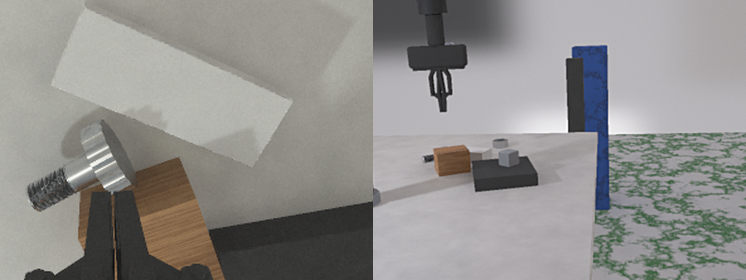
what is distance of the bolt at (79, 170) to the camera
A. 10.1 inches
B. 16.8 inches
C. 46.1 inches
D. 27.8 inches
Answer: A
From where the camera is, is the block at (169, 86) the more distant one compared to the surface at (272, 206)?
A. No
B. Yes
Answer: A
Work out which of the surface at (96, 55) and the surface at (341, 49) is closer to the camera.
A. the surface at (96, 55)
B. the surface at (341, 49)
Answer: A
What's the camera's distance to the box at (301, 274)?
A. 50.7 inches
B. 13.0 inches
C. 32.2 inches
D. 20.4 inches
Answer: B
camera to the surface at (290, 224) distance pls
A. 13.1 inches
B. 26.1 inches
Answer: A
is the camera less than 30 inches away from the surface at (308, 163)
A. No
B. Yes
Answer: B
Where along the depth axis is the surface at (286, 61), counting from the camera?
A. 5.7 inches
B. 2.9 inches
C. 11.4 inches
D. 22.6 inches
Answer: C
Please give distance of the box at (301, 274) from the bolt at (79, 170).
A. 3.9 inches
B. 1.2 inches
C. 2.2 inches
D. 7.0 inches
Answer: D
